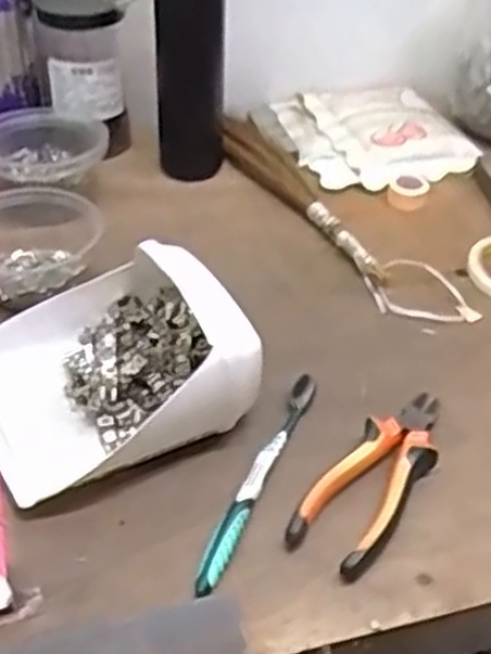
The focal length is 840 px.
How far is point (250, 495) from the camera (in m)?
0.542
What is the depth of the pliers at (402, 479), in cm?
54.9
